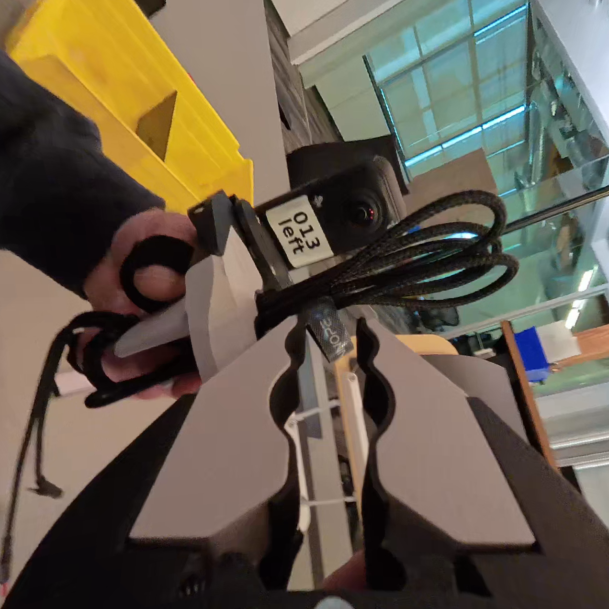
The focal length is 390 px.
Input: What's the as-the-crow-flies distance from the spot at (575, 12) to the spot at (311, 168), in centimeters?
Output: about 365.6 cm
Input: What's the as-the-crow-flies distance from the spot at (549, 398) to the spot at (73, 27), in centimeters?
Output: about 420.7 cm
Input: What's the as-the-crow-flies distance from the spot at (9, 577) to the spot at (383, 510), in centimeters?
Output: about 35.0 cm
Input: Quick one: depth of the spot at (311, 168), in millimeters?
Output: about 1576 mm
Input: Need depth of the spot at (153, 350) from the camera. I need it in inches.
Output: about 7.0 in
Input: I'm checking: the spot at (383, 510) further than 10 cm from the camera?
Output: no
